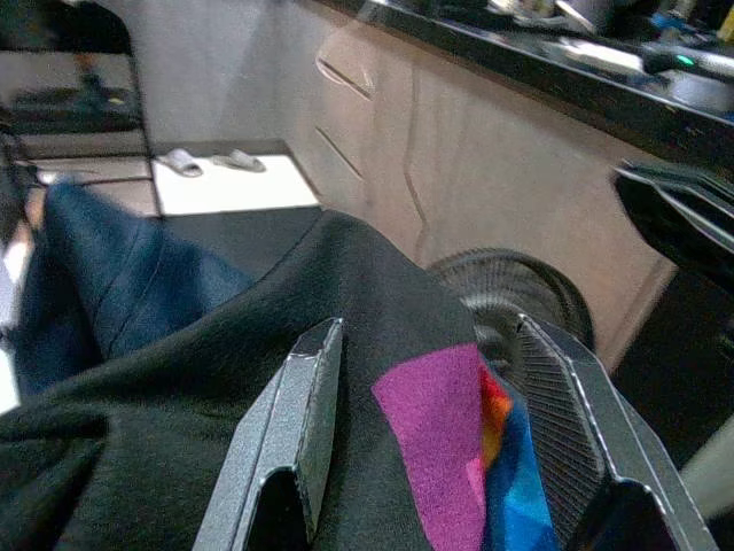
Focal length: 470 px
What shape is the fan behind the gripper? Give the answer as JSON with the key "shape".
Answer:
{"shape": "round"}
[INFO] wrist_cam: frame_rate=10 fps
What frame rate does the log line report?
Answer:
The log line reports a frame rate of 10 fps.
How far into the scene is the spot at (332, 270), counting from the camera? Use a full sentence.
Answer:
The image puts the spot at (332, 270) at a depth of 12.5 cm.
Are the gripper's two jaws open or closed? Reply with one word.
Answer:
Open
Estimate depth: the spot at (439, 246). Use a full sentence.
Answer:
The camera depth at the spot at (439, 246) is 104.2 cm.
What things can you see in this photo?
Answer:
I can see dark cloth, a multicoloured piece of fabric, two gripper jaws, a fan, a folding chair, a pair of slippers and a cluttered counter.
